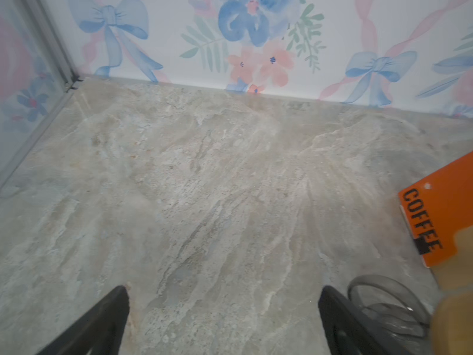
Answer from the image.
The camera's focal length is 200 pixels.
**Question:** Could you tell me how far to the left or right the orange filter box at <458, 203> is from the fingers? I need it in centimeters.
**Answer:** I need to move sideways to line up with the orange filter box at <458, 203>, and the move is 29.0 cm to the right.

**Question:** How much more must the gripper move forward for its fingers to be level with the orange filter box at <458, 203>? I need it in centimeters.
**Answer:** The forward offset of the orange filter box at <458, 203> from the gripper's fingertips along the approach axis is 14.3 cm.

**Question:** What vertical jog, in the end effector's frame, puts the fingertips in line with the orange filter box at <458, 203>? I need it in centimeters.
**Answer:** In the tool frame, the vertical correction needed to align with the orange filter box at <458, 203> is 4.5 cm down.

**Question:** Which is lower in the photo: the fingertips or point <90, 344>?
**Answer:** Point <90, 344> is lower in the photo.

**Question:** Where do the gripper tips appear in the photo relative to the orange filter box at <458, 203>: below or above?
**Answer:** The gripper tips appear below the orange filter box at <458, 203> in the photo.

